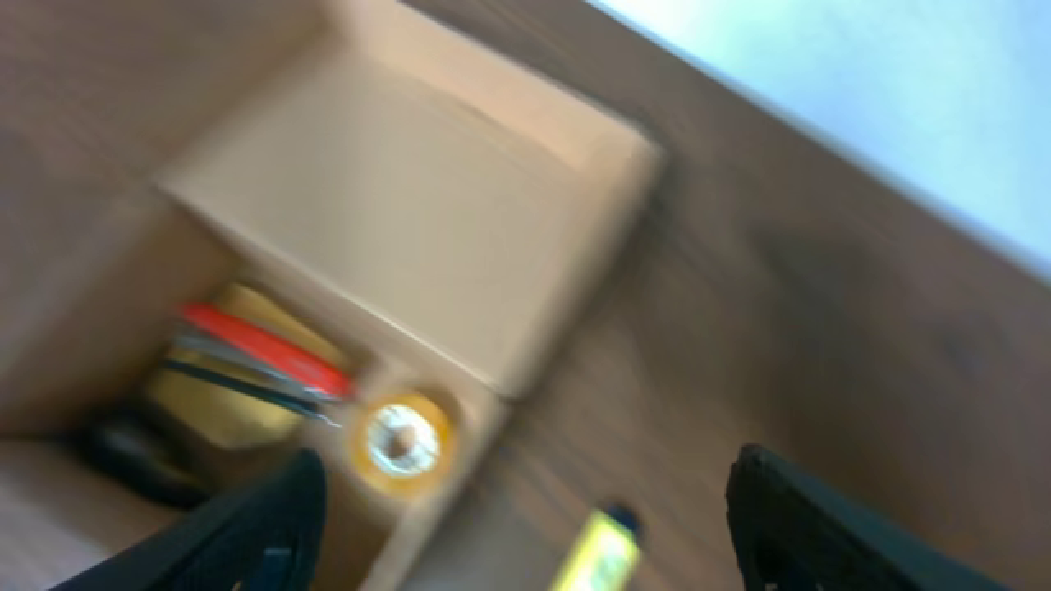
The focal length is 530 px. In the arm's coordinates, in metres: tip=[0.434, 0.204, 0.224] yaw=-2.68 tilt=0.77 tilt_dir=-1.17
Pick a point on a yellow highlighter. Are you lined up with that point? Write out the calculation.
Yellow highlighter: pixel (603, 557)
Where the gripper would land if lowered vertically: (499, 485)
Gap right in the image ≈ 0.057 m
Gap up in the image ≈ -0.037 m
Image right, in the arm's axes = (cos(yaw), sin(yaw)) = (cos(-2.68), sin(-2.68)) = (-0.895, -0.445)
Image up, in the arm's axes = (-sin(yaw), cos(yaw)) = (0.445, -0.895)
Move = gap right × image right + gap up × image up = 0.057 × (-0.895, -0.445) + (-0.037) × (0.445, -0.895) = (-0.067, 0.008) m
New position = tip + move = (0.434, 0.204) + (-0.067, 0.008) = (0.367, 0.212) m
Distance to move = √((-0.067)² + 0.008²) = 0.067 m
Lined up (within 0.02 m)? 0.067 ≥ 0.02, so no
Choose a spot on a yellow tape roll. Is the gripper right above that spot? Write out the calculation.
Yellow tape roll: pixel (403, 435)
Where the gripper would land if lowered vertically: (499, 485)
Gap right in the image ≈ -0.056 m
Gap up in the image ≈ 0.027 m
Image right, in the arm's axes = (cos(yaw), sin(yaw)) = (cos(-2.68), sin(-2.68)) = (-0.895, -0.445)
Image up, in the arm's axes = (-sin(yaw), cos(yaw)) = (0.445, -0.895)
Move = gap right × image right + gap up × image up = -0.056 × (-0.895, -0.445) + 0.027 × (0.445, -0.895) = (0.062, 0.001) m
New position = tip + move = (0.434, 0.204) + (0.062, 0.001) = (0.496, 0.205) m
Distance to move = √(0.062² + 0.001²) = 0.062 m
Lined up (within 0.02 m)? 0.062 ≥ 0.02, so no
